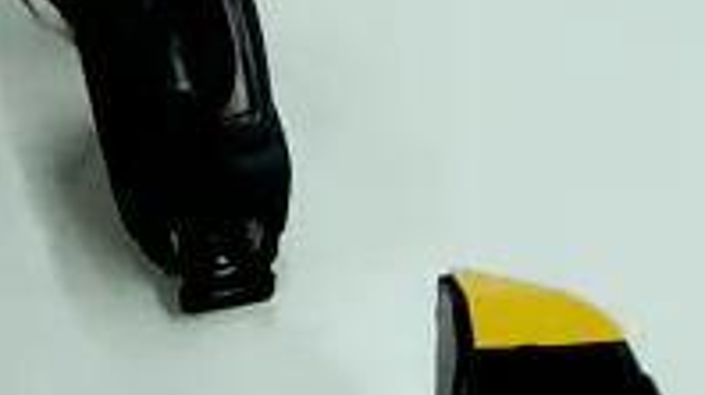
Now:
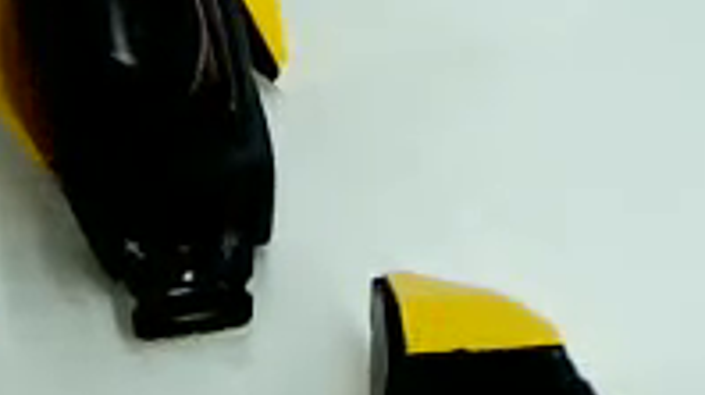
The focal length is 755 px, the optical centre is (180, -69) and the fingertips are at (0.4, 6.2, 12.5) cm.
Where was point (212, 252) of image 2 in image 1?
[240, 239]
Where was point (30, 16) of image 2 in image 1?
[89, 47]
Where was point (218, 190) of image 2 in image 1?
[249, 187]
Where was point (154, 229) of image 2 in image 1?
[185, 221]
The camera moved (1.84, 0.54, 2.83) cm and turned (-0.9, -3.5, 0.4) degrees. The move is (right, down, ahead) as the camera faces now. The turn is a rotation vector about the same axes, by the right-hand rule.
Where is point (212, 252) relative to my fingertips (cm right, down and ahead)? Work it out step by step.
Same point in image 1: (240, 239)
Lens distortion: large, but it has little effect on this depth
Corrected for the turn = (240, 239) rotated by (0.9, 3.5, -0.4) degrees = (288, 227)
Disparity in x = 288 - 212 = 76 px
Pixels from centre = 288 - 180 = 108 px
Depth = (focal length · move right - pixels from centre · move ahead) / disparity = (755 · 1.84 - 108 · 2.83) / 76 = (1389.2 - 305.64) / 76 = 1083.56 / 76 = 14.3 cm
Right of the camera ≈ 0.7 cm
Down from the camera ≈ 6.5 cm
Offset = (right, down, depth) - fingertips = (0.7, 6.5, 14.3) - (0.4, 6.2, 12.5) = (0.3, 0.3, 1.8) cm
Would closing now pinch that exact spot? no
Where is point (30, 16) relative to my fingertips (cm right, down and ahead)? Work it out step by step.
Same point in image 1: (89, 47)
Lens distortion: small
Corrected for the turn = (89, 47) rotated by (0.9, 3.5, -0.4) degrees = (136, 35)
Disparity in x = 136 - 30 = 106 px
Pixels from centre = 136 - 180 = -44 px
Depth = (focal length · move right - pixels from centre · move ahead) / disparity = (755 · 1.84 - (-44) · 2.83) / 106 = (1389.2 - (-124.52)) / 106 = 1513.72 / 106 = 14.3 cm
Right of the camera = (x - centre x) · depth / focal length = (30 - 180) · 14.3 / 755 = -2.8 cm
Down from the camera = (y - centre y) · depth / focal length = (16 - (-69)) · 14.3 / 755 = 1.6 cm
Offset = (right, down, depth) - fingertips = (-2.8, 1.6, 14.3) - (0.4, 6.2, 12.5) = (-3.2, -4.6, 1.8) cm
Would closing now pinch that exact spot? no
